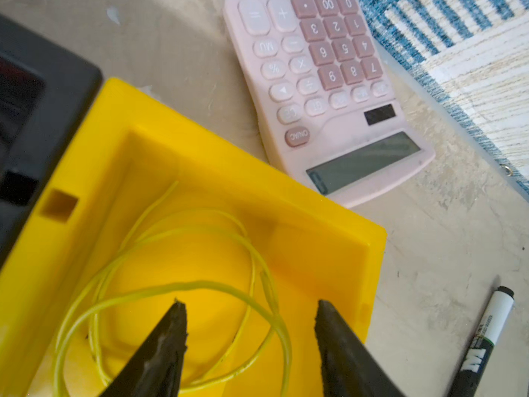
Prompt: Subtracting the camera distance of the pink calculator near column 339, row 137 from that of the marker near column 487, row 335, is the result negative or positive? Format: JSON
Response: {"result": "positive"}

Prompt: If the pink calculator near column 339, row 137 slid into the marker near column 487, row 335, which way would the marker near column 487, row 335 get knocked from the camera's view, left or right? Format: JSON
Response: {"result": "right"}

Prompt: If someone at the camera is told to take the rightmost of the two, which do they pick, the pink calculator near column 339, row 137 or the marker near column 487, row 335? Format: JSON
Response: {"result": "the marker"}

Prompt: Treating the image as a 2D array with row 0 at the bottom, is the marker near column 487, row 335 in a lower-numbered row than the pink calculator near column 339, row 137? Format: JSON
Response: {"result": "yes"}

